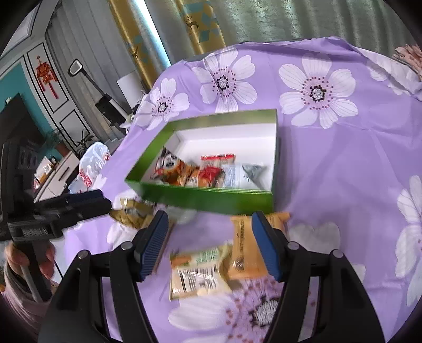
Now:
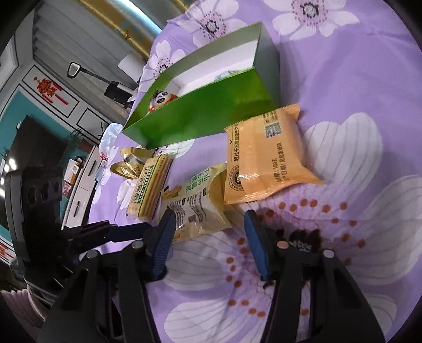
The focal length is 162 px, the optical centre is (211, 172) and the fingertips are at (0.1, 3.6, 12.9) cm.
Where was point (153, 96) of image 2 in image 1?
[161, 154]
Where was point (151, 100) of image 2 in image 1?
[159, 159]
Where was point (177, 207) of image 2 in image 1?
[189, 274]
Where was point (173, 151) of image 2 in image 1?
[174, 216]
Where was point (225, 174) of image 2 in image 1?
[229, 257]
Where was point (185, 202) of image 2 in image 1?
[198, 273]
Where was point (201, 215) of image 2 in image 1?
[211, 284]
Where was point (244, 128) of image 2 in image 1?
[248, 227]
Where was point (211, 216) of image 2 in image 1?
[220, 286]
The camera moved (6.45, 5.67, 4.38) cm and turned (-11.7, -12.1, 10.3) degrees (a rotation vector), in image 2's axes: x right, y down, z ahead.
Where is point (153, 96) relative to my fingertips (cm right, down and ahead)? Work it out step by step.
Match in image 1: (161, 154)
Lens distortion: too large to triangulate
Depth ≈ 25.9 cm
Right of the camera ≈ -10.6 cm
Down from the camera ≈ -13.9 cm
Offset = (right, down, depth) − fingertips = (-10.6, -13.9, 25.9) − (0.1, 3.6, 12.9) = (-10.7, -17.5, 13.0) cm
Would the fingertips close on that exact spot? no
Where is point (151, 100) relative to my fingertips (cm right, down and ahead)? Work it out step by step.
Match in image 1: (159, 159)
Lens distortion: too large to triangulate
Depth ≈ 25.9 cm
Right of the camera ≈ -10.9 cm
Down from the camera ≈ -12.9 cm
Offset = (right, down, depth) − fingertips = (-10.9, -12.9, 25.9) − (0.1, 3.6, 12.9) = (-11.0, -16.5, 13.0) cm
Would the fingertips close on that exact spot? no
